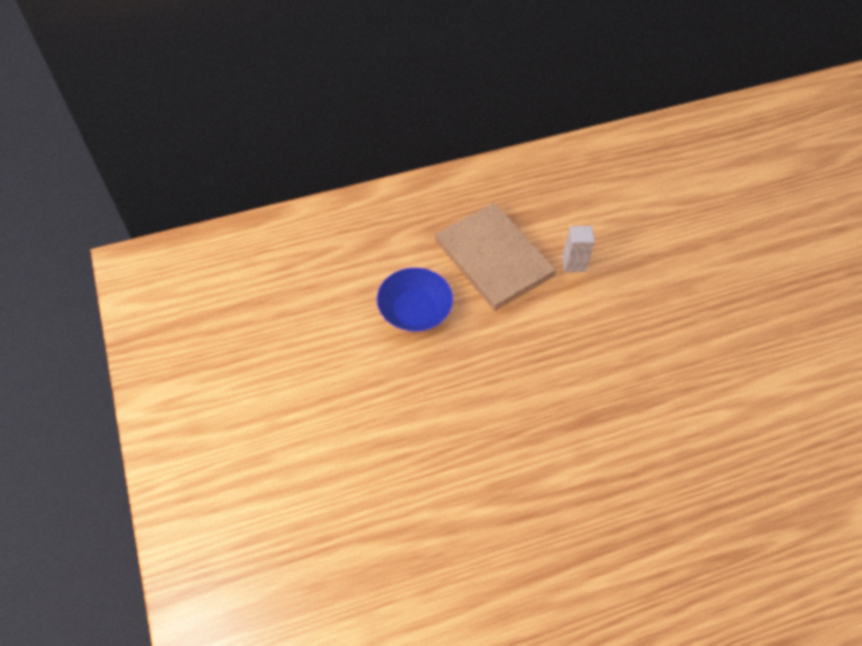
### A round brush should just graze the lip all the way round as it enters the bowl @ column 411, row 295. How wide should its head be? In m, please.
0.088

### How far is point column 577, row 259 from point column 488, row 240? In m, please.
0.112

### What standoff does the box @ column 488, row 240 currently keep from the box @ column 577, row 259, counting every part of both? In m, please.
0.015

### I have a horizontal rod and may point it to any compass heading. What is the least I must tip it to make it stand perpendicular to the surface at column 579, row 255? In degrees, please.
0

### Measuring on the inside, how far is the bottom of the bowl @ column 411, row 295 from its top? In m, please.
0.020

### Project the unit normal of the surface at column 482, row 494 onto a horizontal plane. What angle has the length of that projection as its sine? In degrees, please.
0

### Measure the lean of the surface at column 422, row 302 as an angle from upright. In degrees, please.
90

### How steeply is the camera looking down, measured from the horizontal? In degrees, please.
59

